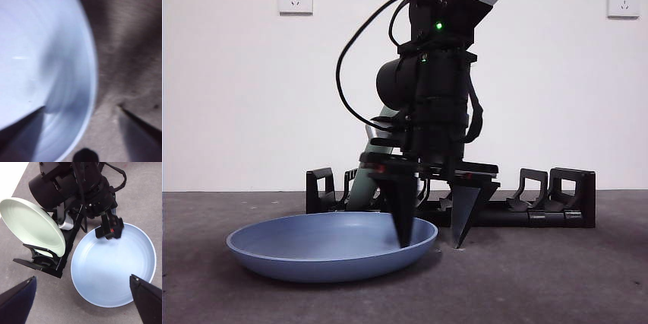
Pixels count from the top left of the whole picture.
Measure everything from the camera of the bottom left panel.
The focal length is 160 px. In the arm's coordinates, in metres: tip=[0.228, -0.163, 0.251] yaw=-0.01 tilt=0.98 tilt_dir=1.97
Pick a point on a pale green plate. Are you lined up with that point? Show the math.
Pale green plate: at (30, 226)
Spot straight below the gripper: (147, 313)
Offset right in the image ≈ -0.239 m
Offset up in the image ≈ 0.225 m
Image right, in the arm's axes = (cos(yaw), sin(yaw)) = (cos(-0.01), sin(-0.01)) = (1.000, -0.010)
Image up, in the arm's axes = (-sin(yaw), cos(yaw)) = (0.010, 1.000)
Move = offset right * image right + offset up * image up = -0.239 * (1.000, -0.010) + 0.225 * (0.010, 1.000) = (-0.237, 0.227) m
Target = tip + move = (0.228, -0.163) + (-0.237, 0.227) = (-0.009, 0.064) m
Length of the move = sqrt((-0.237)^2 + 0.227^2) = 0.328 m
Lined up (within 0.02 m)? 0.328 >= 0.02, so no
